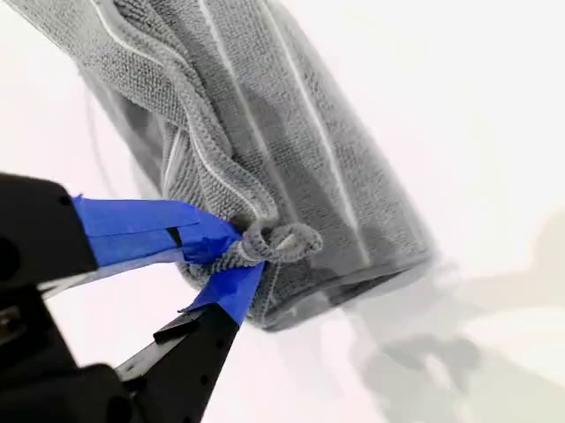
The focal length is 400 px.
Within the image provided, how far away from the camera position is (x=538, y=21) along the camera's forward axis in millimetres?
153

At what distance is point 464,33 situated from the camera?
0.539 ft

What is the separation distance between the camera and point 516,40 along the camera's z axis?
0.157 metres

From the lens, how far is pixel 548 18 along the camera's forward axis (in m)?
0.151

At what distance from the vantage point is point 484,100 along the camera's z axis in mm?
167

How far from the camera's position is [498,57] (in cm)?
16.1

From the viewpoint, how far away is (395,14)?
0.575 feet

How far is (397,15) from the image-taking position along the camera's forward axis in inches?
6.89

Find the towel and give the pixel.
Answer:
(264,150)
